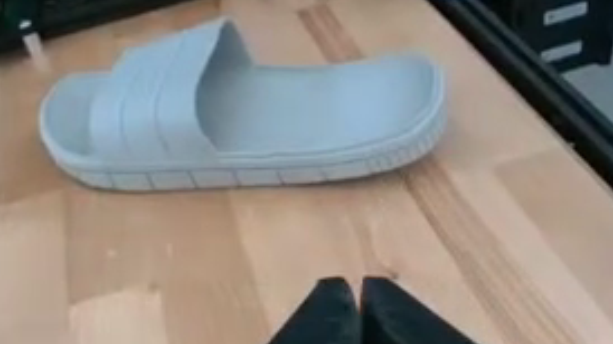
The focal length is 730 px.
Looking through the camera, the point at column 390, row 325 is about 86 mm away.
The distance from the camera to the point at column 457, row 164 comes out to 409 mm.
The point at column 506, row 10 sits 700 mm from the camera.
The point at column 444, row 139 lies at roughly 426 mm from the camera.
